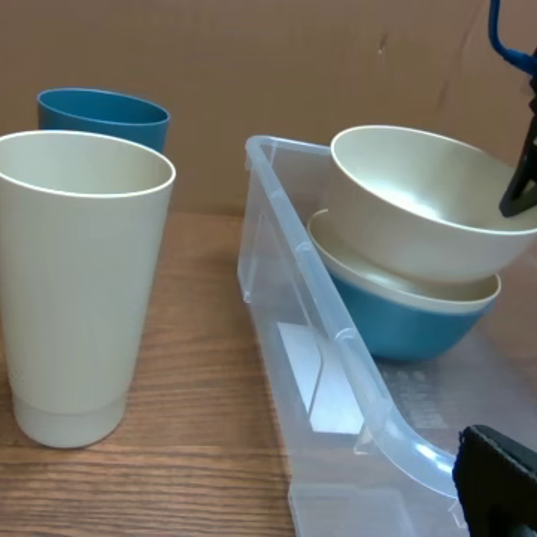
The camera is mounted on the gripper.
For a person standing where the camera is and facing the same way, which hand, left or right, is farther from the cream tumbler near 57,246? Return JSON.
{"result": "right"}

Answer false or true: in the wrist camera view, the gripper is to the right of the cream tumbler. Return JSON.
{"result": "true"}

Would the horizontal pixel coordinate of the centre be smaller than that of the white bowl near 418,185? Return JSON.
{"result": "yes"}

